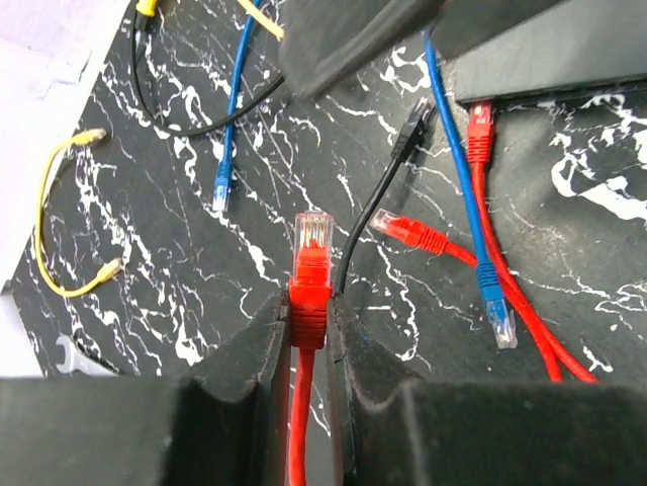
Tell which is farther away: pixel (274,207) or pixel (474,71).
Pixel (274,207)

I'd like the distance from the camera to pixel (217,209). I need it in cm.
38.1 cm

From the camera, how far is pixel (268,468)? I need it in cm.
7.1 cm

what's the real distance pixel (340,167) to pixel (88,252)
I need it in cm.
36.6 cm

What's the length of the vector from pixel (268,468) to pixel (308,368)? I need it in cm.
7.1 cm

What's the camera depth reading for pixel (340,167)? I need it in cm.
32.3 cm

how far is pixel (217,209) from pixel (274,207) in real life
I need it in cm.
5.8 cm

